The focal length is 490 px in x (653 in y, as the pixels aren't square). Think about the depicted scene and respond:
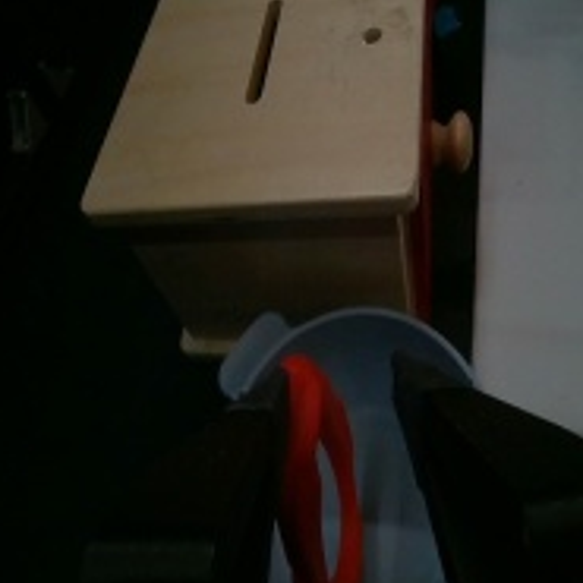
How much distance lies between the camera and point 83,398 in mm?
323

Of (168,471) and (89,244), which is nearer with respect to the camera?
(168,471)

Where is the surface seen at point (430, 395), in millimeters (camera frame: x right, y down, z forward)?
(32, 18, 110)

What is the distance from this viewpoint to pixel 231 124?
0.23 meters

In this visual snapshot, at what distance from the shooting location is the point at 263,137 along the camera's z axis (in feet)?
0.72

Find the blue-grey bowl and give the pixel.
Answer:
[367,527]

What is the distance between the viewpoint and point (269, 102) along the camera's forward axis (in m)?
0.23

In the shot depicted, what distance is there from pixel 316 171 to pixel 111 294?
0.21 meters

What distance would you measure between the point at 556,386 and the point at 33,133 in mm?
441

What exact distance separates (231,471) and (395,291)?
0.521 feet

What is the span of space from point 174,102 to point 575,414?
0.23 meters

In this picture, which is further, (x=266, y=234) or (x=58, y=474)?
(x=58, y=474)

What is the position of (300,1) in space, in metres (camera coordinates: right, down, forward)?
(0.005, -0.113, 0.258)

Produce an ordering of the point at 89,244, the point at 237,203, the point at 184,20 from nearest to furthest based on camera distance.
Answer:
1. the point at 237,203
2. the point at 184,20
3. the point at 89,244

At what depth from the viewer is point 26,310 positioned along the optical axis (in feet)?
1.22

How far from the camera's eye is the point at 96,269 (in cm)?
37.1

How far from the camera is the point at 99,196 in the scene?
233 millimetres

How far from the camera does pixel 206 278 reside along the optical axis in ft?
0.85
